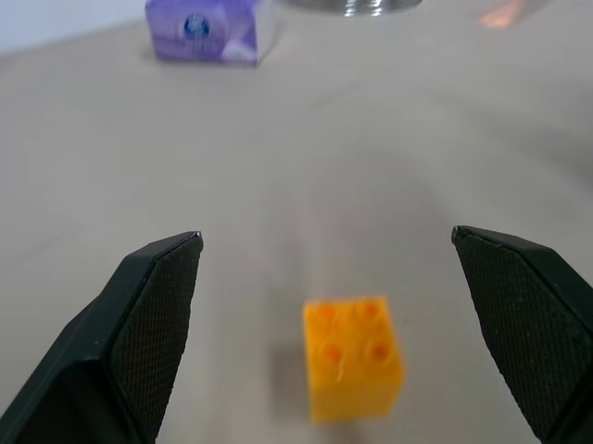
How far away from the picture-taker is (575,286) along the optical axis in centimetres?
6.4

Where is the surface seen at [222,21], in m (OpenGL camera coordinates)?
(-0.075, 0.205, -0.367)

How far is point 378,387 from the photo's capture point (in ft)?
0.409

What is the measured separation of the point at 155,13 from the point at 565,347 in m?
0.435

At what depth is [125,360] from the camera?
5.9 cm

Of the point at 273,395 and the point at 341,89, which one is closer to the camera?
the point at 273,395

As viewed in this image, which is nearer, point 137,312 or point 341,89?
point 137,312

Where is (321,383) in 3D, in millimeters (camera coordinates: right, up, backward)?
(8, -53, -119)

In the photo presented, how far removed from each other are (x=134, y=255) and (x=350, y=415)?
106mm

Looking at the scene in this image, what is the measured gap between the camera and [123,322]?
61 millimetres

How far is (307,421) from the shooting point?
141 mm

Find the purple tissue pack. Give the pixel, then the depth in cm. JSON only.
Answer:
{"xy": [201, 29], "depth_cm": 37.2}

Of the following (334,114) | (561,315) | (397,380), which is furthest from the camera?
(334,114)

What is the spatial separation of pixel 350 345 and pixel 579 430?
0.244 ft

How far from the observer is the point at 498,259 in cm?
8.1

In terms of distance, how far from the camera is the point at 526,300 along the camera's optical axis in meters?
0.070

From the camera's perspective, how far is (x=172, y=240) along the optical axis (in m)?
0.091

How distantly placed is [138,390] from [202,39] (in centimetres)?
38.9
